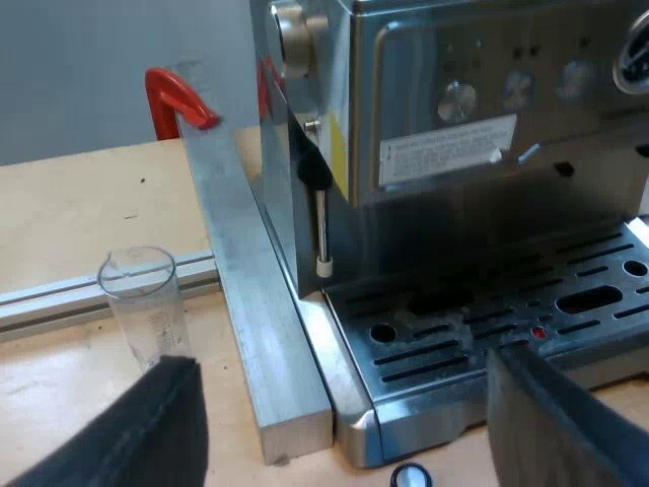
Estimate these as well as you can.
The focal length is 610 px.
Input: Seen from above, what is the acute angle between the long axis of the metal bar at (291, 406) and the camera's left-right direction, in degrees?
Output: Roughly 73°
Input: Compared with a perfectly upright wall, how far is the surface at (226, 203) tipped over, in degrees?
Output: Roughly 89°
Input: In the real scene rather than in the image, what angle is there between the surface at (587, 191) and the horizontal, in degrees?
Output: Roughly 88°
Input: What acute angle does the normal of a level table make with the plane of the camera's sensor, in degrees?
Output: Roughly 41°
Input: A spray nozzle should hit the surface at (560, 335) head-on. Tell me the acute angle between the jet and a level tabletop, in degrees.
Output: Roughly 87°
